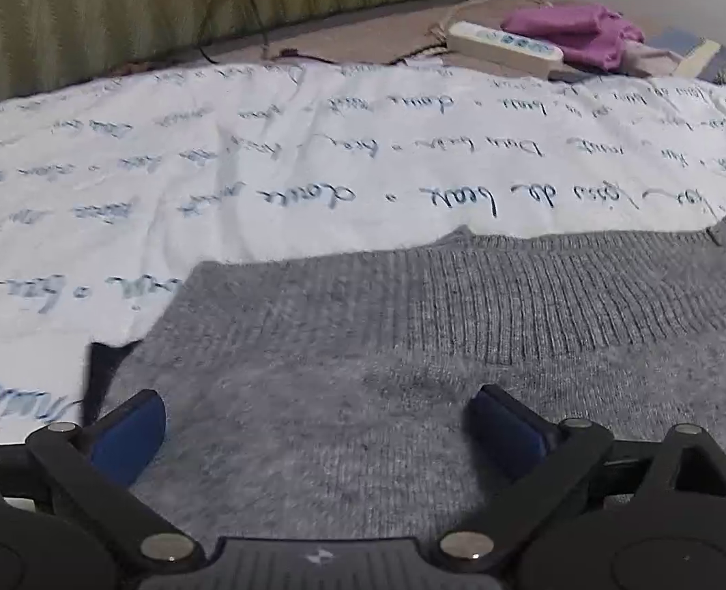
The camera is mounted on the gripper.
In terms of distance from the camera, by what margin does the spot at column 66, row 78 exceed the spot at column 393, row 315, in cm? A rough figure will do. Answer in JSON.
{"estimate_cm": 41}
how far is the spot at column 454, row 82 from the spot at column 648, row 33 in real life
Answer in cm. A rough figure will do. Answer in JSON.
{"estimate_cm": 104}
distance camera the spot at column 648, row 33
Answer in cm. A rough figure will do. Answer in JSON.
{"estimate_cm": 102}
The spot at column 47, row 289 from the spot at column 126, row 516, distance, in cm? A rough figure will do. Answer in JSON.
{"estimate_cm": 17}
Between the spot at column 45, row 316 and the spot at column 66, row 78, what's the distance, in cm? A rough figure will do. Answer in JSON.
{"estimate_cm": 58}
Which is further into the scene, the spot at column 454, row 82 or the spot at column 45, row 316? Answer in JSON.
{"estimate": "spot at column 454, row 82"}
